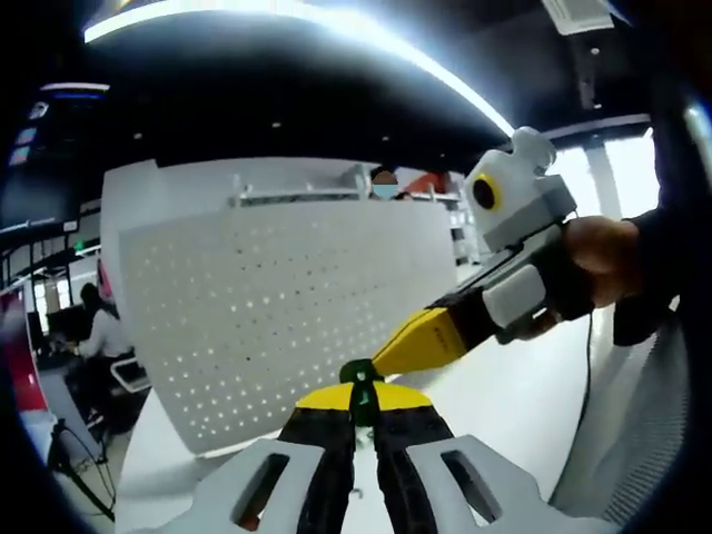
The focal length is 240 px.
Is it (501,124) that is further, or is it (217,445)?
(501,124)

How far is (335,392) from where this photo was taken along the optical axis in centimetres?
9.3

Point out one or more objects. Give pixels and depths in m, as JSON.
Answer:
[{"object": "pegboard", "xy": [278, 323], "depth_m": 0.336}, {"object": "green hook", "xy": [358, 374], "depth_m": 0.116}]

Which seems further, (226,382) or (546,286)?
(226,382)

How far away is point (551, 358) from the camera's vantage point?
1.092ft

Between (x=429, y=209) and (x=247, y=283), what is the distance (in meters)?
0.456

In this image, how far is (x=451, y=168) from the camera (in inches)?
176.40

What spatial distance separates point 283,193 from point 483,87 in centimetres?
282.3

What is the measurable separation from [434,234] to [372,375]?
1.668 feet

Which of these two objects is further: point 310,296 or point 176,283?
point 310,296

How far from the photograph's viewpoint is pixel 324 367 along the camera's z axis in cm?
37.6

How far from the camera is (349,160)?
341.3 cm

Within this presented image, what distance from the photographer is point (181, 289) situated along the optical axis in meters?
0.254

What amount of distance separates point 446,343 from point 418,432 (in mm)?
52

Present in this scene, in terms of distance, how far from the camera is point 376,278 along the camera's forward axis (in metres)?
0.450

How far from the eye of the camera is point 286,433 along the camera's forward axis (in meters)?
0.061

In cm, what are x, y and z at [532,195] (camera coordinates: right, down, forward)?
(10.2, -4.6, 10.8)

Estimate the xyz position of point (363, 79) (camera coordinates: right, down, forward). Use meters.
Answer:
(0.029, -1.990, 1.845)
